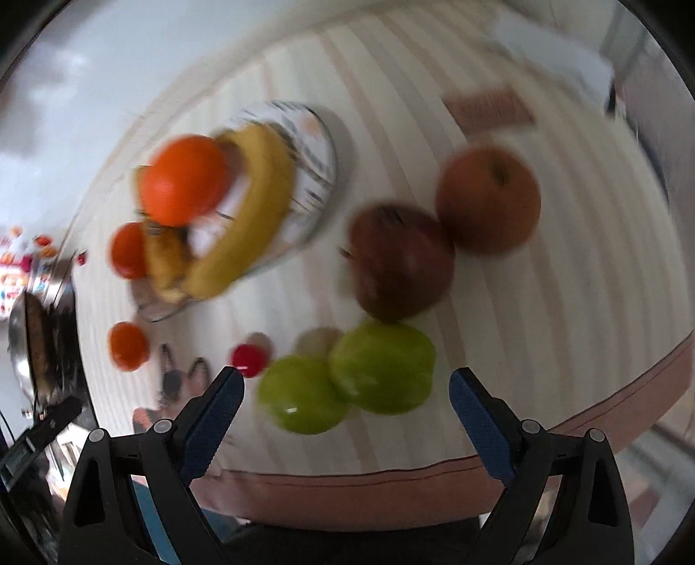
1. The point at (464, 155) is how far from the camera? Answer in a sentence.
Along the camera's viewing axis, the point at (464, 155) is 13.3 centimeters out.
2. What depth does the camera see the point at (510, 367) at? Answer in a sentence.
The depth of the point at (510, 367) is 16.3 centimeters.
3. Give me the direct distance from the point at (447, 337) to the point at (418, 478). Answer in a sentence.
The point at (418, 478) lies at a distance from the point at (447, 337) of about 12.3 centimeters.
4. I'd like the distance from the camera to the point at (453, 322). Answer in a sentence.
The point at (453, 322) is at a depth of 17.7 centimeters.
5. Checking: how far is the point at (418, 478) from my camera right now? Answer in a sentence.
Along the camera's viewing axis, the point at (418, 478) is 17.9 centimeters out.
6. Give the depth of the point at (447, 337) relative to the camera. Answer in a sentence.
In camera coordinates, the point at (447, 337) has a depth of 17.8 centimeters.
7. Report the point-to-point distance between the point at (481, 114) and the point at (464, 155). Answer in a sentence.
The point at (481, 114) and the point at (464, 155) are 8.9 centimeters apart.
